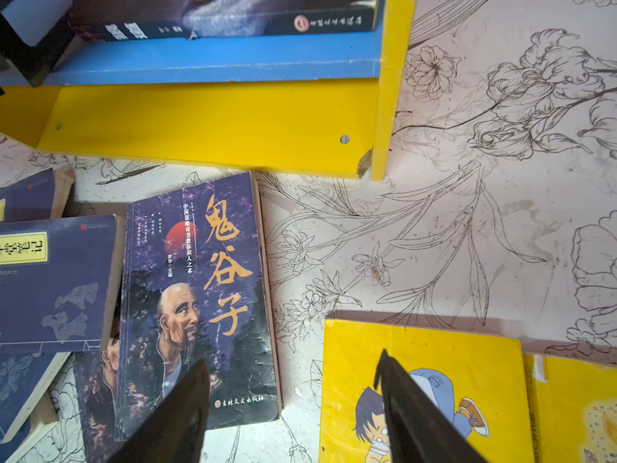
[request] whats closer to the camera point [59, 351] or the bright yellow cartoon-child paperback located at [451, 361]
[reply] bright yellow cartoon-child paperback located at [451, 361]
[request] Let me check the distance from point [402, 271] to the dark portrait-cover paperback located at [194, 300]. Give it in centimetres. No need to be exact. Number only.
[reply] 20
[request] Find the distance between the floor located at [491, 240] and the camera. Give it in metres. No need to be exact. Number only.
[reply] 0.24
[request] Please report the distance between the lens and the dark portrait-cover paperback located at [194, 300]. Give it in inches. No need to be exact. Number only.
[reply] 10
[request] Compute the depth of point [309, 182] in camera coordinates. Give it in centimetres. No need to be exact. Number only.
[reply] 28
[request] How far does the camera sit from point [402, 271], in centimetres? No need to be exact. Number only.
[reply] 25
